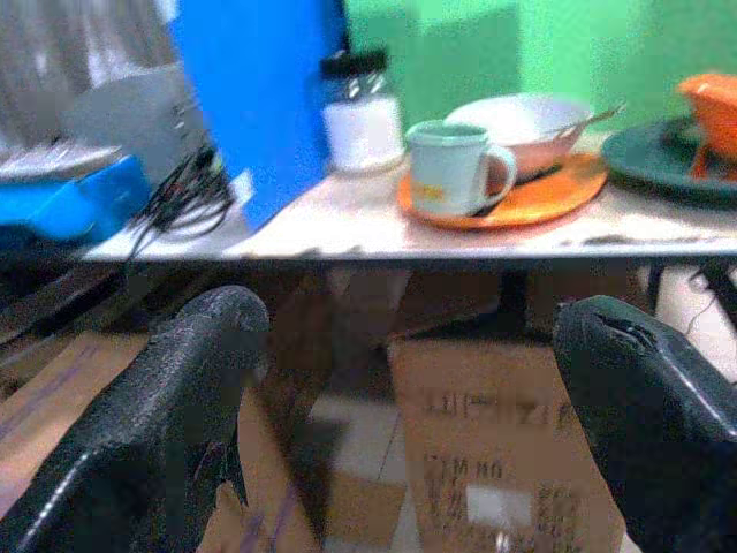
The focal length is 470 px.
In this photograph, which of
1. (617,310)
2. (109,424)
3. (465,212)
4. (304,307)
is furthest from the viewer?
(304,307)

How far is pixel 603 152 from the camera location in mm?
460

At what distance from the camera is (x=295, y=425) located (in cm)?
106.6

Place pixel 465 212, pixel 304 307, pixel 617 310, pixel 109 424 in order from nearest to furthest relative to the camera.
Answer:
pixel 109 424 → pixel 617 310 → pixel 465 212 → pixel 304 307

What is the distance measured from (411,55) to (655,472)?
24.51 inches

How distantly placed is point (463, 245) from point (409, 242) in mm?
49

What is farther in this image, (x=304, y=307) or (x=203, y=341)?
(x=304, y=307)

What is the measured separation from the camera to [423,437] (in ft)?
2.153

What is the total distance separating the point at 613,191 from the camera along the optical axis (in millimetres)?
433

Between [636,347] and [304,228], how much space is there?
418 millimetres

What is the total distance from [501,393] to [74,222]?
0.547 m

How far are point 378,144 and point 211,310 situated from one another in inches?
21.25

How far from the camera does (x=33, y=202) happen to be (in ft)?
1.737

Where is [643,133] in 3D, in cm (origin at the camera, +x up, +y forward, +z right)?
(15.8, 50.3, 29.2)

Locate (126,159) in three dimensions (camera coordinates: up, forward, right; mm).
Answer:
(155, 602, -321)

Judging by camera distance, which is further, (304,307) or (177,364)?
(304,307)

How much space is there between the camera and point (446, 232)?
1.364 ft

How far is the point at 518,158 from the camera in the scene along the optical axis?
0.454 m

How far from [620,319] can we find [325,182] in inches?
21.13

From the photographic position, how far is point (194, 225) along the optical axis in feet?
1.697

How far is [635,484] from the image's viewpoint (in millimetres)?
73

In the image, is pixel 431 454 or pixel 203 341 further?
pixel 431 454

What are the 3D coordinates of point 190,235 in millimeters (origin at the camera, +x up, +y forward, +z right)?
(46, 499, -196)
